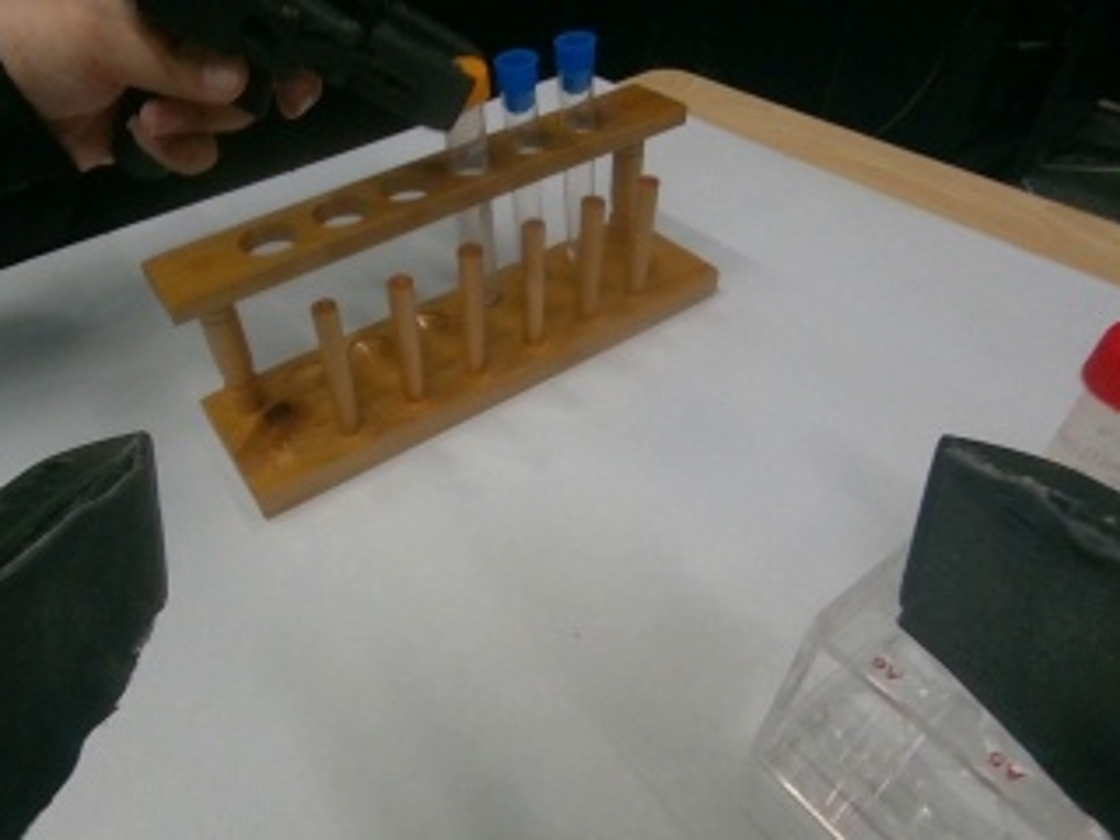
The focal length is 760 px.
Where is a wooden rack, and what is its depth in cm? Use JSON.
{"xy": [313, 418], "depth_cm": 31.4}
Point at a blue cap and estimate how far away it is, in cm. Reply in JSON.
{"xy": [512, 61], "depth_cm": 29.6}
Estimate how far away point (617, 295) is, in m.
0.355
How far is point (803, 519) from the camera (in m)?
0.274
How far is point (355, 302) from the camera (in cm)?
39.6
